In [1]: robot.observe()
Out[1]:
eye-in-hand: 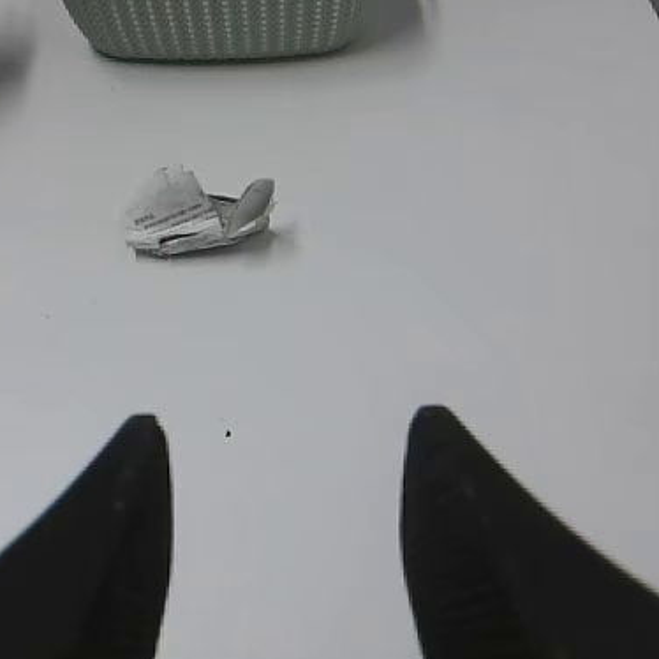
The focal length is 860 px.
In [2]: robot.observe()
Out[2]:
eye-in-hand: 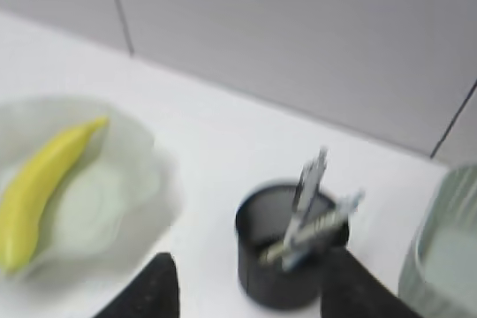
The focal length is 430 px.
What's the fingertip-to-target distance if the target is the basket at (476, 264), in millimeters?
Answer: 336 millimetres
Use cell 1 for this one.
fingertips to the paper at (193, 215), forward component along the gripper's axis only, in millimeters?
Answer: 298 millimetres
